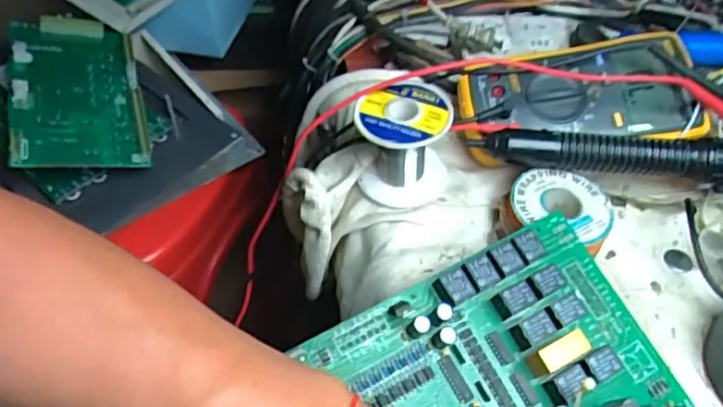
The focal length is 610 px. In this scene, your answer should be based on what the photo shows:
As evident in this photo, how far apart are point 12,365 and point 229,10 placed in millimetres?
599

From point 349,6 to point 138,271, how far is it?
14.99 inches

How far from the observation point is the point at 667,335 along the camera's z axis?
0.39 metres

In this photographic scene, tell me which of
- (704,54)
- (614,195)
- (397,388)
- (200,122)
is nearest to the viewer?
(397,388)

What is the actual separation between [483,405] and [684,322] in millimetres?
164

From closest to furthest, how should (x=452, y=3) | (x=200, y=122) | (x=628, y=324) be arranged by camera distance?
(x=628, y=324), (x=452, y=3), (x=200, y=122)

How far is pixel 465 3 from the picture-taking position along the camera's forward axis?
0.56 metres

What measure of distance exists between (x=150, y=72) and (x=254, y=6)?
0.22m

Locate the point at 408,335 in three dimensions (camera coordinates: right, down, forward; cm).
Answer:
(2.6, 7.4, 34.2)

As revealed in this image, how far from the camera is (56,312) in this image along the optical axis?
0.816ft

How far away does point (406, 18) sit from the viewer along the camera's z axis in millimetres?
555

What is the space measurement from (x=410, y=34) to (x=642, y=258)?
0.916 feet

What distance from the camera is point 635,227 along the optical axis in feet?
1.46

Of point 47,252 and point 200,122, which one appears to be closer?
point 47,252

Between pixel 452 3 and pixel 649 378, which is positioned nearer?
pixel 649 378

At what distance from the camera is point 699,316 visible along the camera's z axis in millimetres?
401

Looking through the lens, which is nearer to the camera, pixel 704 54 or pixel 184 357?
pixel 184 357

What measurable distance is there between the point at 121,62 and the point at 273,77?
0.914ft

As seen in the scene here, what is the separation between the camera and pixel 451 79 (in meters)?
0.48

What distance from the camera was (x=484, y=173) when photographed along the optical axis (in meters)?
0.46

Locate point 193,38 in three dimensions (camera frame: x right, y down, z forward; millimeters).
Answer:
(-209, -205, 761)

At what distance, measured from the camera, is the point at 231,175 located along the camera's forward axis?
693 millimetres

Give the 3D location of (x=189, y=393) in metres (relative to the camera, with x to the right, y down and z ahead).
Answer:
(-0.069, 0.076, 0.246)
